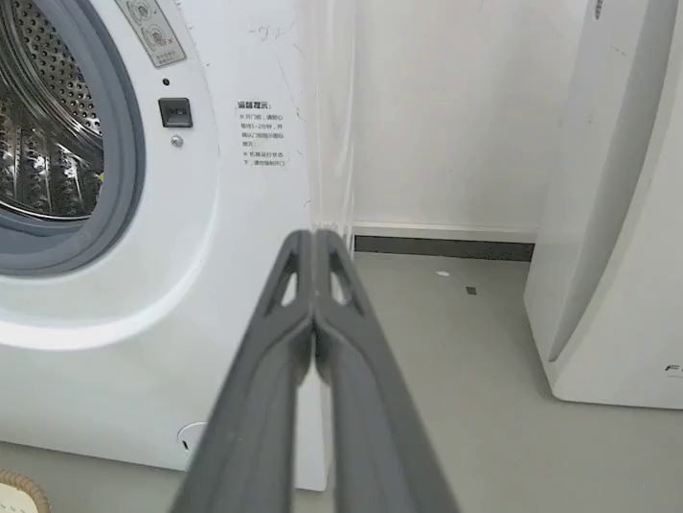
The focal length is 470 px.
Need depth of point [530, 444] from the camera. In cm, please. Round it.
66 cm
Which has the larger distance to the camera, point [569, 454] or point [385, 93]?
point [385, 93]
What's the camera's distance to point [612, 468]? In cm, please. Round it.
63 cm
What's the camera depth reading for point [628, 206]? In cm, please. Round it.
53 cm
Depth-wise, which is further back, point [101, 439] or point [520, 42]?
point [520, 42]
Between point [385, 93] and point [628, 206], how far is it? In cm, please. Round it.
42 cm
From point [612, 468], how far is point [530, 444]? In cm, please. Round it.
10 cm
